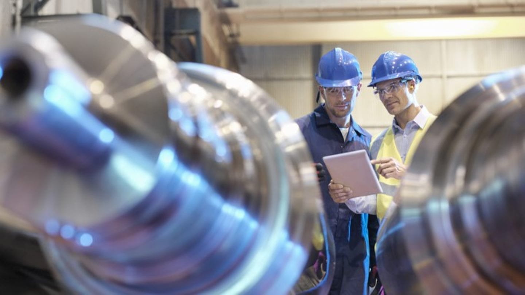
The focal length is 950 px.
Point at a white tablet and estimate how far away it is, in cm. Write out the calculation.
Position in the image: (354, 172)
Edge pixels: (326, 156), (382, 191)
Size in pixels = √((382 - 326)² + (191 - 156)²) = 66 px
Physical size ≈ 28.1 cm
Depth = focal length × physical size / size in pixels = 950 × 28.1 / 66 = 404.5 cm
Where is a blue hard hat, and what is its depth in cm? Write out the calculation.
Position in the image: (393, 68)
Edge pixels: (372, 70), (417, 66)
Size in pixels = √((417 - 372)² + (70 - 66)²) = 45 px
Physical size ≈ 22.4 cm
Depth = focal length × physical size / size in pixels = 950 × 22.4 / 45 = 472.9 cm
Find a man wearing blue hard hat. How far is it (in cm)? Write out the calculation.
Position in the image: (401, 128)
Edge pixels: (381, 217), (403, 54)
Size in pixels = √((403 - 381)² + (217 - 54)²) = 164 px
Physical size ≈ 80.3 cm
Depth = focal length × physical size / size in pixels = 950 × 80.3 / 164 = 465.2 cm
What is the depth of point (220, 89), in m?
2.258
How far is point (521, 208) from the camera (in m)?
2.074
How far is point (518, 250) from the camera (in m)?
2.091
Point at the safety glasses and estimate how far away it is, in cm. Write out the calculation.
Position in the image: (340, 90)
Edge pixels: (324, 91), (355, 90)
Size in pixels = √((355 - 324)² + (91 - 90)²) = 31 px
Physical size ≈ 14.8 cm
Depth = focal length × physical size / size in pixels = 950 × 14.8 / 31 = 453.5 cm
